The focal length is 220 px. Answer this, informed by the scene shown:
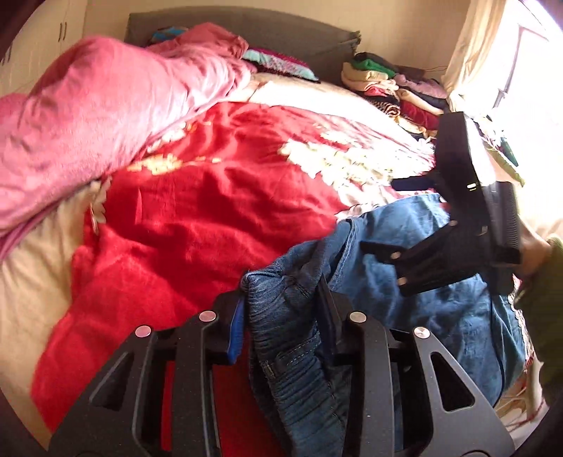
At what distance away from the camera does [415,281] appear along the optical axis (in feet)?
0.445

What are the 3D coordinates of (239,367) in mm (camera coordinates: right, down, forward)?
(-29, 99, 124)

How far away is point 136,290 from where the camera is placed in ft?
0.466

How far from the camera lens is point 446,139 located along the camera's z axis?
98mm

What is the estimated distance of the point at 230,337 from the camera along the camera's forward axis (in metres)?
0.070

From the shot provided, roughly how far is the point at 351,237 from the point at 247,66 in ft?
4.718

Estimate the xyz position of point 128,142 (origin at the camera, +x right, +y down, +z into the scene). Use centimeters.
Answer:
(-22.4, -12.0, 24.4)

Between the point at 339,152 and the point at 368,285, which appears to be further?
the point at 339,152

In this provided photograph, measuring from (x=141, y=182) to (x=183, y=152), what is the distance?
130 millimetres

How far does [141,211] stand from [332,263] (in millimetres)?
184

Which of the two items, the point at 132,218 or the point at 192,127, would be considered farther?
the point at 192,127

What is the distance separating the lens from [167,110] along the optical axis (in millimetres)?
301

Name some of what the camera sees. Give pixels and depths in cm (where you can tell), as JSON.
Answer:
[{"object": "blue jeans", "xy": [292, 316], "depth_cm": 11.5}, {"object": "pink blanket", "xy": [106, 116]}]

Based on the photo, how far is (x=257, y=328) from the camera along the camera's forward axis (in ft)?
0.353

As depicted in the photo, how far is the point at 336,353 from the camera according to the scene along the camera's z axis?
0.063m

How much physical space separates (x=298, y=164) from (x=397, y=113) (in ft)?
5.183

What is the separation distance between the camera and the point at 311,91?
3.034ft

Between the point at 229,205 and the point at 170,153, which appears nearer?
the point at 229,205
